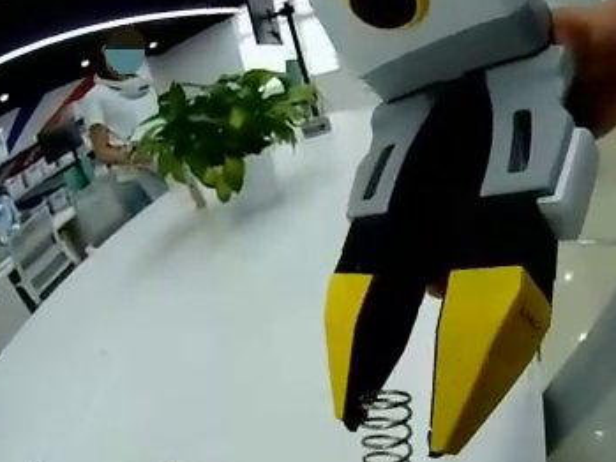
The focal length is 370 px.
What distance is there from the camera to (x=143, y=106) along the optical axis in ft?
4.592

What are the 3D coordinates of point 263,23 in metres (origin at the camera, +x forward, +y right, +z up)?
(1.864, -0.306, 1.172)

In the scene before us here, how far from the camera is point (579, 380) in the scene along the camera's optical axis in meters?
0.207

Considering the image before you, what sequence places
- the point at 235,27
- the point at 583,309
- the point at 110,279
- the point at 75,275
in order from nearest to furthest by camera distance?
the point at 110,279 < the point at 75,275 < the point at 583,309 < the point at 235,27

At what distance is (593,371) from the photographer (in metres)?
0.196

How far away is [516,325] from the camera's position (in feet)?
0.246

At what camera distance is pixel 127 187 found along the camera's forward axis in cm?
149.4

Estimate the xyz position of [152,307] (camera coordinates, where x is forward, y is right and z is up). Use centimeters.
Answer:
(59.3, -27.0, -11.4)

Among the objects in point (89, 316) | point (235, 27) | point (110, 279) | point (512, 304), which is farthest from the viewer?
point (235, 27)

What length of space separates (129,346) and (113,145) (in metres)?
1.115

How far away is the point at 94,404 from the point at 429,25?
54.2cm

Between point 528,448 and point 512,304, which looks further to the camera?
point 528,448

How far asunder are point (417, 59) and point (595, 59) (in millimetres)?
86

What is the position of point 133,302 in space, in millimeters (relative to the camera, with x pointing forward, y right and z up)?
(642, -334, -112)

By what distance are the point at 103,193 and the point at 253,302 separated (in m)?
2.647

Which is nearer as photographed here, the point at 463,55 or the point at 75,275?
the point at 463,55

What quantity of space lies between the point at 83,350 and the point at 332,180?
627 millimetres

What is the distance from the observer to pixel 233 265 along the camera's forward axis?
62.0 cm

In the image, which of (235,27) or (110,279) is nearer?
(110,279)

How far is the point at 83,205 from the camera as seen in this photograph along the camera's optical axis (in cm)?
236.2

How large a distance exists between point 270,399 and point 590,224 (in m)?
2.162

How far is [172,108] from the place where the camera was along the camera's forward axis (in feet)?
2.434

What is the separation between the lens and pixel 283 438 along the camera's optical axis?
286mm
